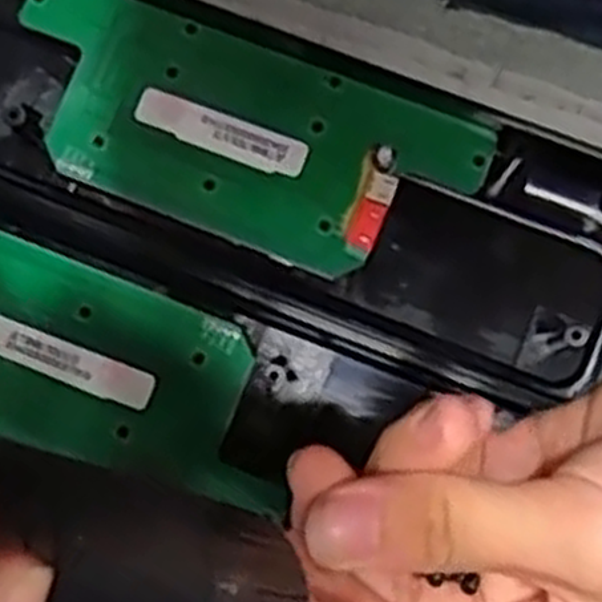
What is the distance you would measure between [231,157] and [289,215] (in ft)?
0.07

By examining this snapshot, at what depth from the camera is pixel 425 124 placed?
0.29 m

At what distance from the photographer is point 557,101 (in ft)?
0.99

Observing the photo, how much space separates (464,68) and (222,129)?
7.4cm

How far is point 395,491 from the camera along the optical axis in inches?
8.52

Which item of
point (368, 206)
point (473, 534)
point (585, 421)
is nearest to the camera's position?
point (473, 534)

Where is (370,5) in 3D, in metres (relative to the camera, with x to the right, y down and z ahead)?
(0.020, -0.087, 0.306)

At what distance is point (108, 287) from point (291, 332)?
0.05 m

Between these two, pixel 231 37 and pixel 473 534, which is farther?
pixel 231 37

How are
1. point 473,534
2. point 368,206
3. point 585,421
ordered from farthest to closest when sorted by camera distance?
point 368,206 → point 585,421 → point 473,534

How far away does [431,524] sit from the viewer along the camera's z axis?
212mm

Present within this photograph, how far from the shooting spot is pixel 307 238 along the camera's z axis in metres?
0.28

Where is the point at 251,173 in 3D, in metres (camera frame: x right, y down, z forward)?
(-0.014, -0.035, 0.287)

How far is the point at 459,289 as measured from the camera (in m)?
0.29

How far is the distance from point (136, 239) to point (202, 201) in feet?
0.08

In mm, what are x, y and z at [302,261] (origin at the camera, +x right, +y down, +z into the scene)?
(0, -11, 283)

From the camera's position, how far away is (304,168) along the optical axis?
0.29m

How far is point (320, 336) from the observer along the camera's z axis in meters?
0.29

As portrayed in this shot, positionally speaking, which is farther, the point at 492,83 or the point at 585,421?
the point at 492,83

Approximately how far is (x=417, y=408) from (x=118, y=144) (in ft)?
0.39

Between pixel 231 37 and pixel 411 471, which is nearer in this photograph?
pixel 411 471

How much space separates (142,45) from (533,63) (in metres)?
0.11

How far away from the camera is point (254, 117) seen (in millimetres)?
290
